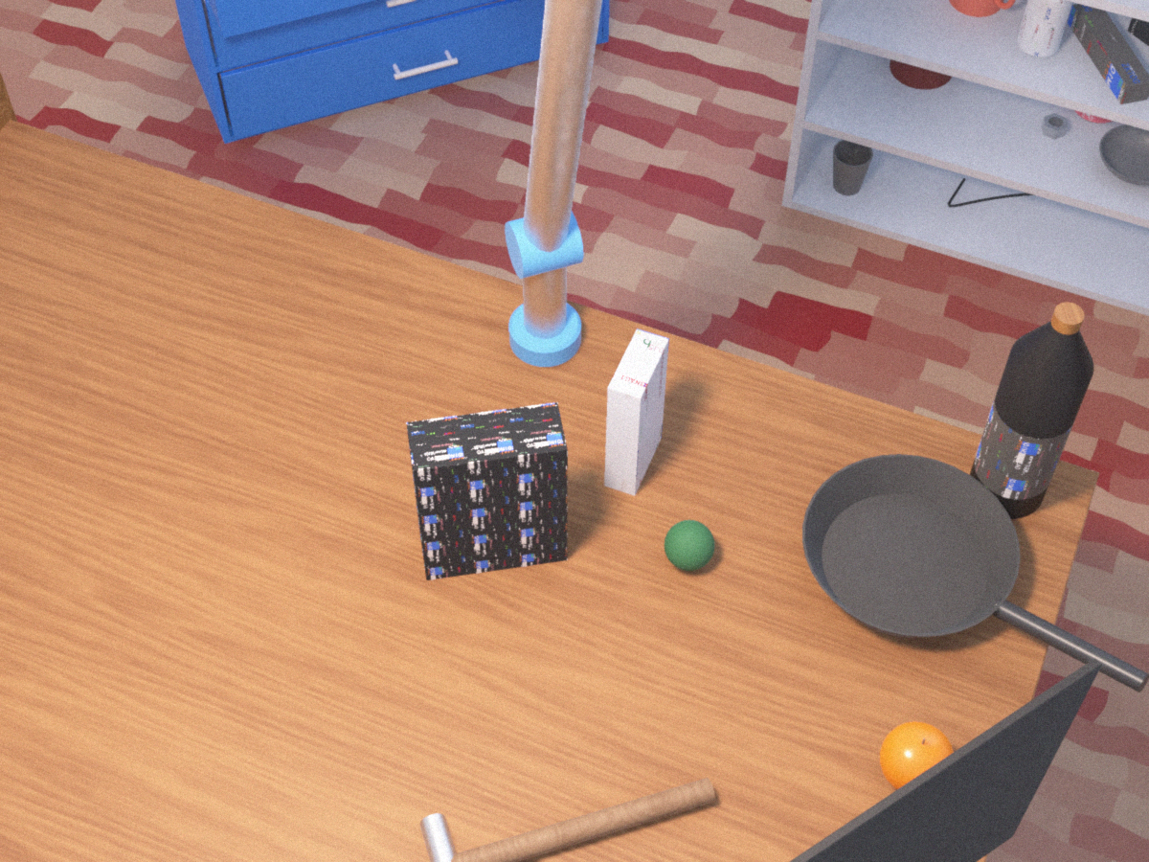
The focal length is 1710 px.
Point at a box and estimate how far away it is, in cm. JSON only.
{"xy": [490, 489], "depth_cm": 178.7}
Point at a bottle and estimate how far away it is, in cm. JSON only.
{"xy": [1034, 412], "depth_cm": 180.5}
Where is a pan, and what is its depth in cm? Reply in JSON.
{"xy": [926, 555], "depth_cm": 192.7}
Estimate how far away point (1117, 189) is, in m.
2.838
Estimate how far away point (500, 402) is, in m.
2.058
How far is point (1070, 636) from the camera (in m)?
1.801
